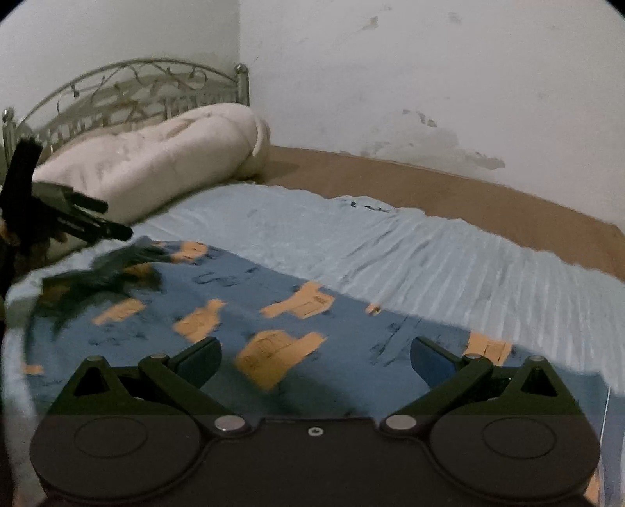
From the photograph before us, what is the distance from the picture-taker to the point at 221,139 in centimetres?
74.9

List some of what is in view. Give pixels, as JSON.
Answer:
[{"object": "pants", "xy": [242, 312]}]

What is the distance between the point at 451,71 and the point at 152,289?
1.286m

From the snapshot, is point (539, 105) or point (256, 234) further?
point (539, 105)

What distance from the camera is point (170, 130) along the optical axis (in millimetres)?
875

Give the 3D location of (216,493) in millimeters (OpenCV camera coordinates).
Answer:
(-16, 37, 35)

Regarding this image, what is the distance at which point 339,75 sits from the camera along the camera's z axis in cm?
123.1

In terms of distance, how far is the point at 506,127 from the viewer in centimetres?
88.1

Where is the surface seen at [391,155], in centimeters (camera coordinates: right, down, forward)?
(35.8, -53.4, 128.0)

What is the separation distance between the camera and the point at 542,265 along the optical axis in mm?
319

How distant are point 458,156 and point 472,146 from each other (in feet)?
0.265

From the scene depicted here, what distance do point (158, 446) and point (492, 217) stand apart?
32.69 inches

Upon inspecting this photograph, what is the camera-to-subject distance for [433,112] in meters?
1.056

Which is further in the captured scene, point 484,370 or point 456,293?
point 456,293

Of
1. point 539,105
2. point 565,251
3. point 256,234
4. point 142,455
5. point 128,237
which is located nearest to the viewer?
point 142,455

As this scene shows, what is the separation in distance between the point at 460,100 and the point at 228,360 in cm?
125.9

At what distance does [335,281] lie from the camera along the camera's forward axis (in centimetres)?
34.4

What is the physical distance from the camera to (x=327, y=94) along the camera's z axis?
1.327 meters
